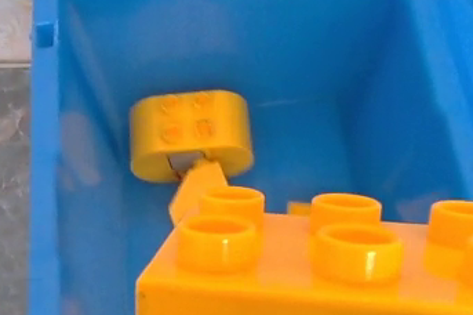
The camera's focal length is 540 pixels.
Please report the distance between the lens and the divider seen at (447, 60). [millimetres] Approximately 186 millimetres.
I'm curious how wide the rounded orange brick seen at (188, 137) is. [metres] 0.037 metres, roughly.
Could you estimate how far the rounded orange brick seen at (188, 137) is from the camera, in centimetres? Maybe 26.5 centimetres.
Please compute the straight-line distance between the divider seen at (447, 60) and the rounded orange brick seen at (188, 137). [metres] The distance is about 0.118 metres.
